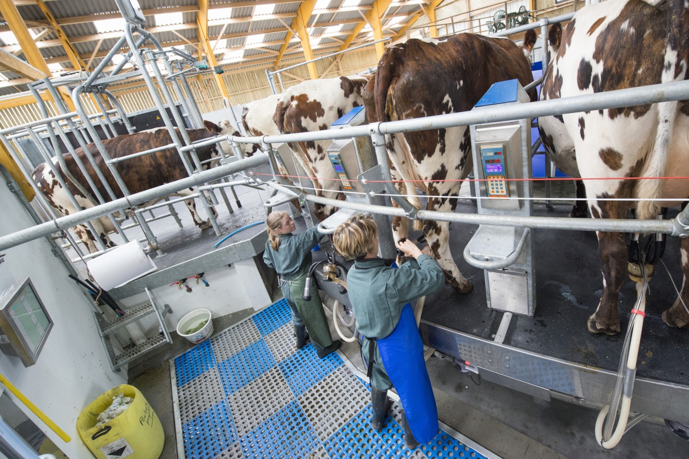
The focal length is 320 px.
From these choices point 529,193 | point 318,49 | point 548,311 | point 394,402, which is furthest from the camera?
point 318,49

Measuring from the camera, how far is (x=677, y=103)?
1.25 m

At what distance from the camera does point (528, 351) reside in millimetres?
1812

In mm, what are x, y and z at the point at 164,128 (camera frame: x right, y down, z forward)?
(-2780, -1560, 4902)

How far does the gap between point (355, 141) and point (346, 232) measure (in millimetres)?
893

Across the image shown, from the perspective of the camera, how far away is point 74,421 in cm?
238

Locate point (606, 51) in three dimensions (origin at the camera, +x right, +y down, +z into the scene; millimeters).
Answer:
(1174, -797, 1423)

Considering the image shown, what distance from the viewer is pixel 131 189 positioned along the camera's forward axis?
4.61m

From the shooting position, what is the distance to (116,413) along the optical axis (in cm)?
250

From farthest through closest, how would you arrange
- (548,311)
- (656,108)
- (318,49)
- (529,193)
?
(318,49), (548,311), (529,193), (656,108)

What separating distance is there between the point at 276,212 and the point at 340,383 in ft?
5.31

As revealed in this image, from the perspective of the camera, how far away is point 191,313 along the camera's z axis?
13.4 ft

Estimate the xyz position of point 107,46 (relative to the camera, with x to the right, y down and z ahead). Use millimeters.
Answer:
(-9437, -7305, 12656)

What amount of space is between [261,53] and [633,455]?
863 inches

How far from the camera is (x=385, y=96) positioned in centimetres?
209

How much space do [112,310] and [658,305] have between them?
517 cm

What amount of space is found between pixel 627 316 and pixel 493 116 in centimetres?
163

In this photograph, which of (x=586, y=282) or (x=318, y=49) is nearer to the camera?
(x=586, y=282)

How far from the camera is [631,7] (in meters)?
1.35

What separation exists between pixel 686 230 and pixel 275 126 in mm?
4395

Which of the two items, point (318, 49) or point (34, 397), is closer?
point (34, 397)

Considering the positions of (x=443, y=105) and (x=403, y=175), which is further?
(x=403, y=175)

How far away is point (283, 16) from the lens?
565 inches
